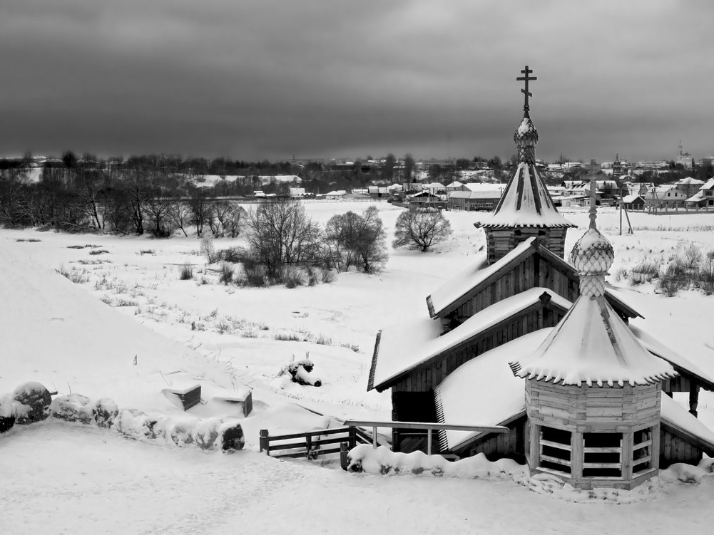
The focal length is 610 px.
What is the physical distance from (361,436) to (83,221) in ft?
223

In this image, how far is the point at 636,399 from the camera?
31.9ft

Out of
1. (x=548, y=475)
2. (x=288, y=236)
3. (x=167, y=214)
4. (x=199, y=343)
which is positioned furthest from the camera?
(x=167, y=214)

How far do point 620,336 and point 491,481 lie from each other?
3243 mm

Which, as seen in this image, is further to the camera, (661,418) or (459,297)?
(459,297)

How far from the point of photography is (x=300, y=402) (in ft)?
56.3

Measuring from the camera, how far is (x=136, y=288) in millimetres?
37272

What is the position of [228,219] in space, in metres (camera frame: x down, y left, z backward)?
(-5.29, 14.23, -66.71)

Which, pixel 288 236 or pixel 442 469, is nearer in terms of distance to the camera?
pixel 442 469

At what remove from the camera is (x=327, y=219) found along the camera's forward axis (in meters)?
77.8

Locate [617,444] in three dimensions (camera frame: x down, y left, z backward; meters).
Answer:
(3.19, -4.69, -11.06)

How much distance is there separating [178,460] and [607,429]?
283 inches

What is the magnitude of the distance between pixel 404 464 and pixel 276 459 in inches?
91.8

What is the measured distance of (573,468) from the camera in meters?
9.77

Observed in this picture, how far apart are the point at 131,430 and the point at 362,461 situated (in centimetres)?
443

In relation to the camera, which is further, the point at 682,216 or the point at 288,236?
the point at 682,216

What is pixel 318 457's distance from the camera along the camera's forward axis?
12265 millimetres

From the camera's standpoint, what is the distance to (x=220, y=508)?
29.8 ft

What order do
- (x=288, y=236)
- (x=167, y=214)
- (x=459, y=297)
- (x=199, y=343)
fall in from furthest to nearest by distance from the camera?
(x=167, y=214) > (x=288, y=236) > (x=199, y=343) > (x=459, y=297)

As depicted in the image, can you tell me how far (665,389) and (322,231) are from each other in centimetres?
4330

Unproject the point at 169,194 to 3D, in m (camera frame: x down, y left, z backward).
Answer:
(-8.94, 22.84, -73.10)

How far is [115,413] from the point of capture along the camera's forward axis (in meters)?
11.5

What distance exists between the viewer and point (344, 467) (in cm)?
1066
